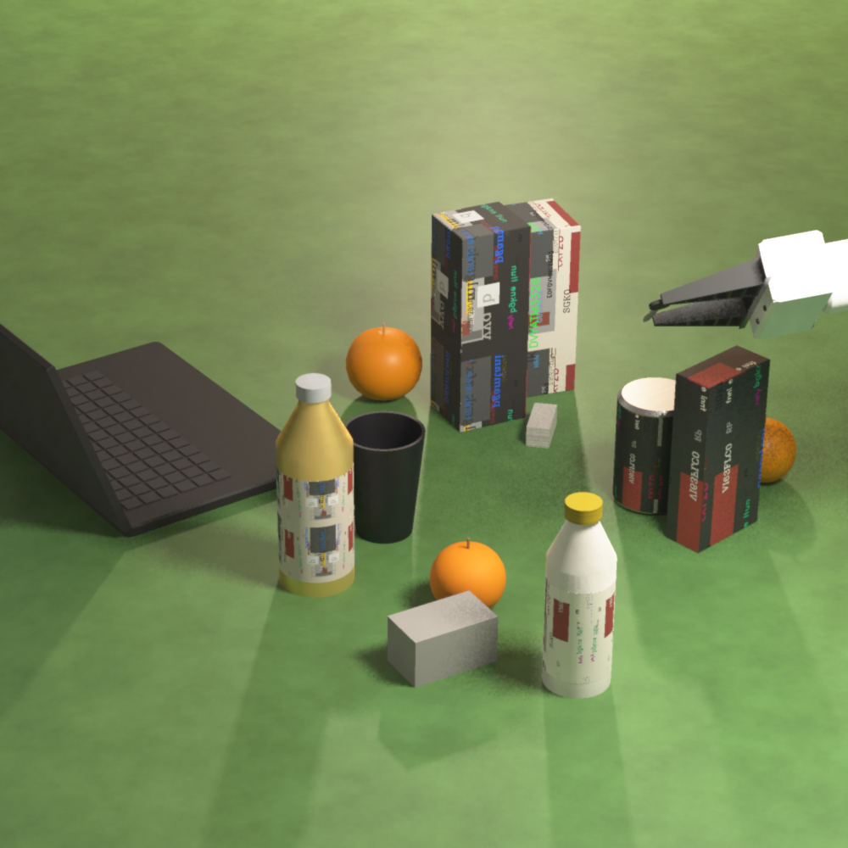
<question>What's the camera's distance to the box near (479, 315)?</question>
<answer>2.35 meters</answer>
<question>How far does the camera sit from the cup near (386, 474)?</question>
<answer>2.17 meters</answer>
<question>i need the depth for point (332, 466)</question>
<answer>2.08 meters</answer>
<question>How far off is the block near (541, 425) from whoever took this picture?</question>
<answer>2.37 meters</answer>
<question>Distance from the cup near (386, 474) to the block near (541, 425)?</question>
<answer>0.25 meters</answer>
